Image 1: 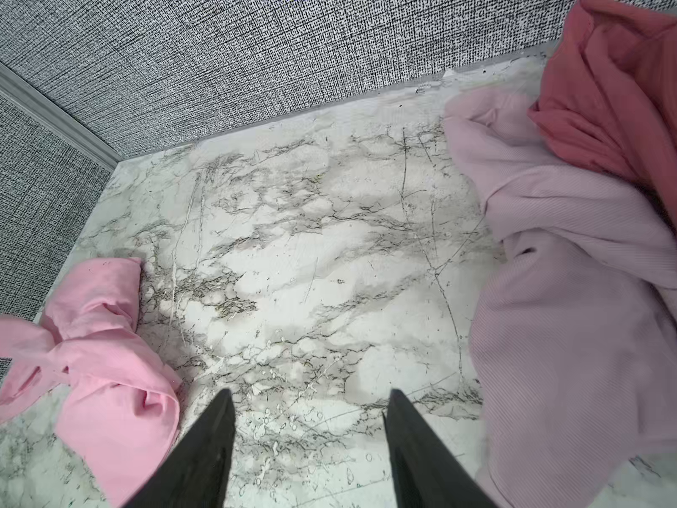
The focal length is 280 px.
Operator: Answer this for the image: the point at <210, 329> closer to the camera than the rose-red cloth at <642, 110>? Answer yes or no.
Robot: No.
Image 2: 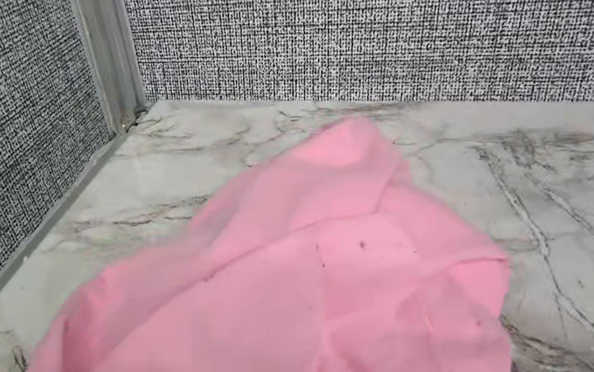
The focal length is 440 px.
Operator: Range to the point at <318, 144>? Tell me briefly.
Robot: Roughly 25.7 centimeters.
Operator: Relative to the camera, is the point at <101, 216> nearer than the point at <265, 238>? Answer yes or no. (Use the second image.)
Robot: No.
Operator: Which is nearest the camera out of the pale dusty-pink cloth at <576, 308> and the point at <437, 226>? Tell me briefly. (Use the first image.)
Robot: The pale dusty-pink cloth at <576, 308>, I think.
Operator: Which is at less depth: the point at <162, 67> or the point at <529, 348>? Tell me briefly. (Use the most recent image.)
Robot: Going with the point at <529, 348>.
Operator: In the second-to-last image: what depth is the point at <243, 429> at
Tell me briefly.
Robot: Maybe 29.6 centimeters.
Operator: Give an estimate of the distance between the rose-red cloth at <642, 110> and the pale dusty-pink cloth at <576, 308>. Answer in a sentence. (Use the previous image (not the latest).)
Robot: The distance is about 12.8 centimeters.
